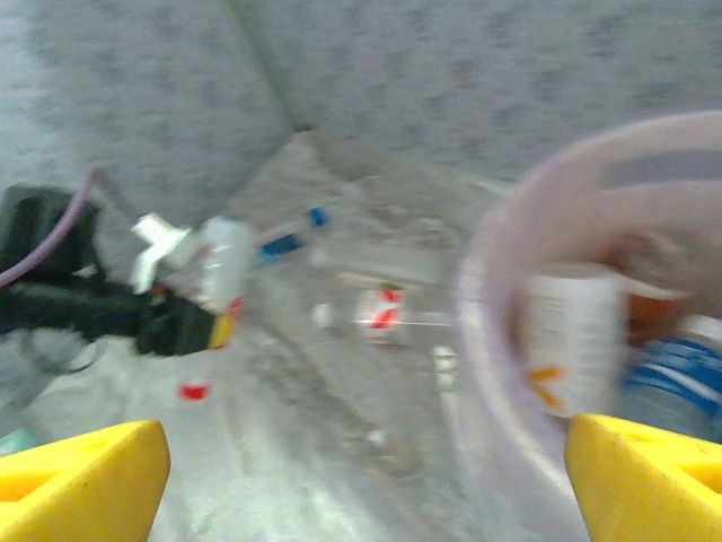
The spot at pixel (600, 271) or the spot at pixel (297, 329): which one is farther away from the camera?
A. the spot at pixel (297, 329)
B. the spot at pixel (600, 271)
A. the spot at pixel (297, 329)
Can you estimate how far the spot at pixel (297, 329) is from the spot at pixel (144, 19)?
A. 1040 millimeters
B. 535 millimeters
B. 535 millimeters
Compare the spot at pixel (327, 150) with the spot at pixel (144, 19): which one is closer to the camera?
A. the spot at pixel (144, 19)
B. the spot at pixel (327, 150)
A. the spot at pixel (144, 19)
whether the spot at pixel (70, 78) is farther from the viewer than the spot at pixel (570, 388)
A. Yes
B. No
A. Yes
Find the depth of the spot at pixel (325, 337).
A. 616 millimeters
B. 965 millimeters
A. 616 millimeters
